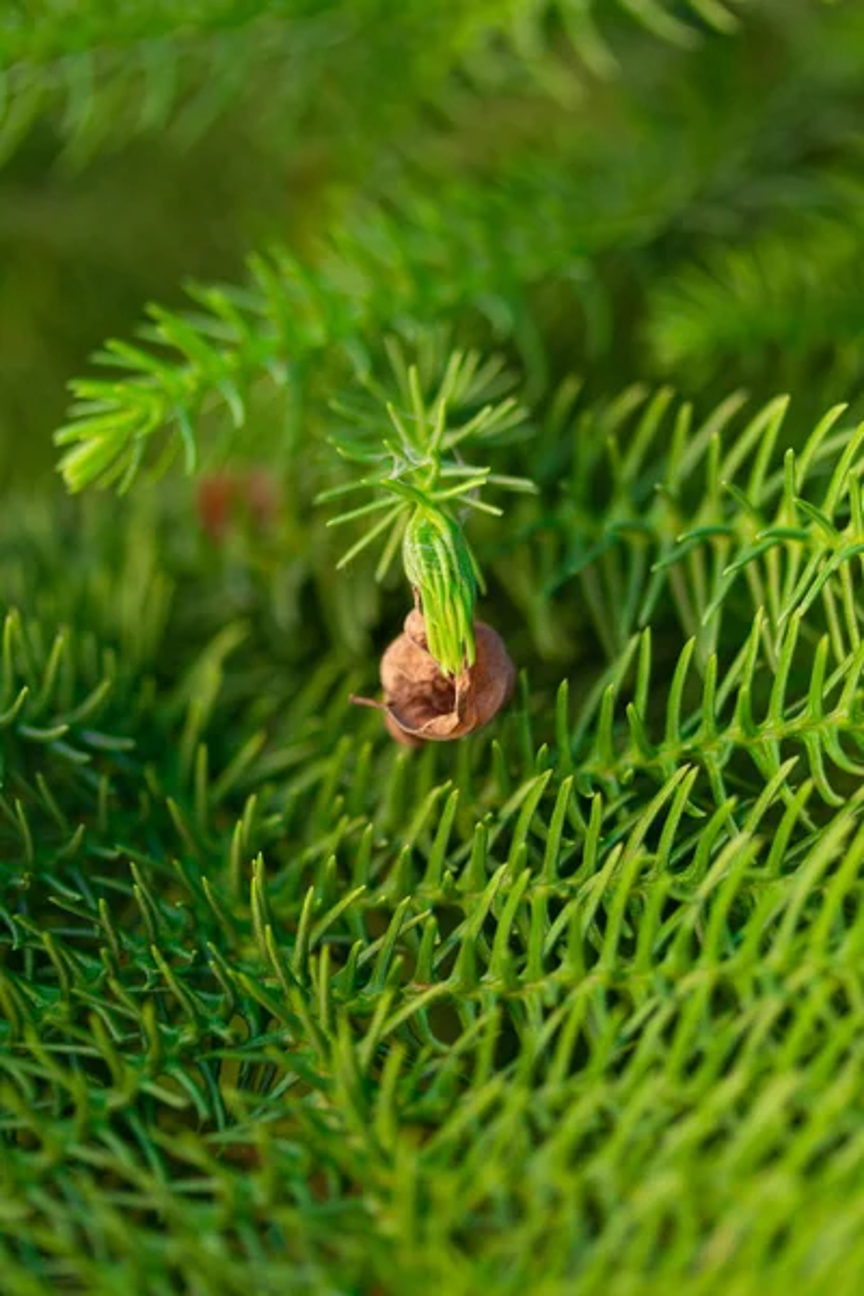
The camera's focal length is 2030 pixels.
(1) the camera and the dried seed pod more than 40 centimetres apart? (Y/N)
Solution: N
(2) Could you tell me how far apart the young green sprout at (x=430, y=489) and the dried seed pod at (x=439, y=692) really are?
Solution: 2 centimetres
(3) Please report the distance between the lens and the young green sprout at (x=430, y=489).
Solution: 19 centimetres
(4) depth check: the spot at pixel (x=286, y=575) beyond the spot at pixel (x=400, y=683)? (Y/N)
Solution: Y
(5) Need depth of the spot at pixel (x=351, y=541) from the camera.
Solution: 23 centimetres
